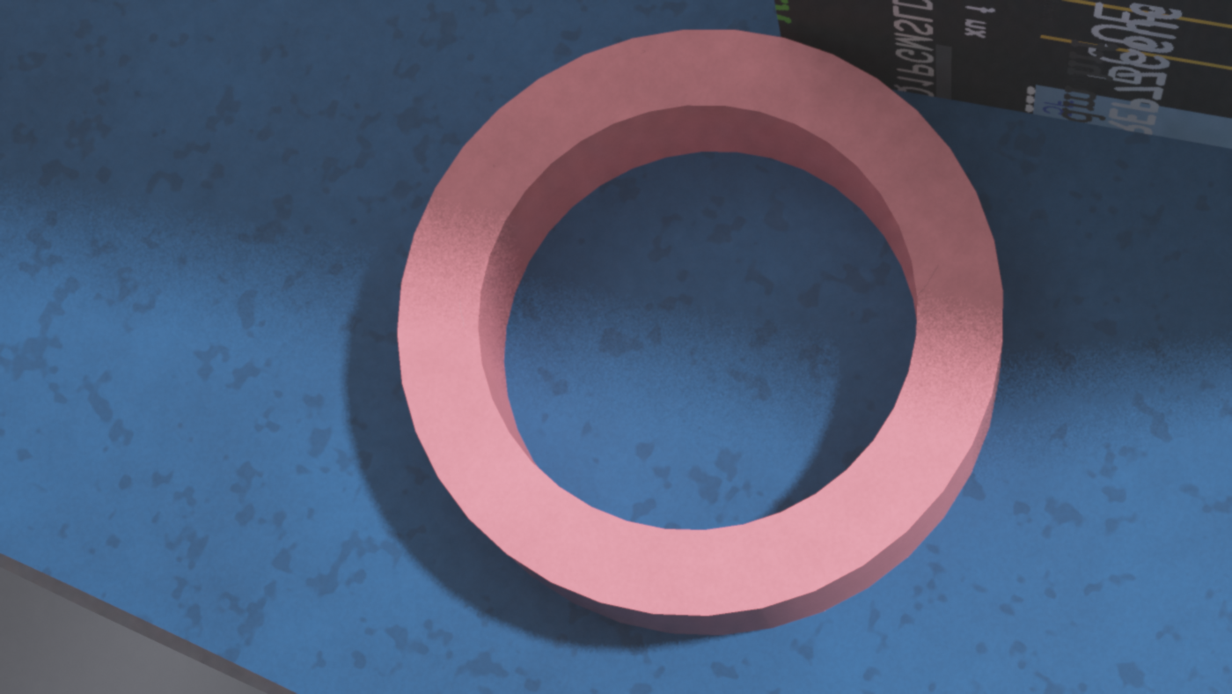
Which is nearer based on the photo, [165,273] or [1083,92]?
[1083,92]

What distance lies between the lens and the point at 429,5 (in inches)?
17.25

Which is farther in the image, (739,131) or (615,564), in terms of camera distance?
(739,131)

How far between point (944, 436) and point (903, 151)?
5.1cm

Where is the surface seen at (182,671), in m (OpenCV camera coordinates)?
(-0.050, 0.037, 0.259)

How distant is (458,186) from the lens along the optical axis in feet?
1.318

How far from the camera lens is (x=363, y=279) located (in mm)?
426

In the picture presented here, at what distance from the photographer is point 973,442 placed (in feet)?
1.242

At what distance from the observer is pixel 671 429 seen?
1.345 feet

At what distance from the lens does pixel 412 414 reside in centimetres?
39.2

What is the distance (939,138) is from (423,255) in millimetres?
92

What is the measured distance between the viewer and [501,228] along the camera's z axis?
39.9 cm

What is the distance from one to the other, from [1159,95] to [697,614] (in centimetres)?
12.0

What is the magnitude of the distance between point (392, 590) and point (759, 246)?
0.301ft

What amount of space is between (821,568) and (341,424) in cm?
9.8

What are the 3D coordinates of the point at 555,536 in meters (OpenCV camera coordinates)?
(-0.010, 0.032, 0.383)

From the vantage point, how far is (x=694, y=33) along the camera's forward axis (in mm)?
403

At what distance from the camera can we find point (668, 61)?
15.84 inches

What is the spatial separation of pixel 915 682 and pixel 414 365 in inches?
4.05

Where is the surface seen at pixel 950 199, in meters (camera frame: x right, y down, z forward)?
(0.057, -0.025, 0.388)
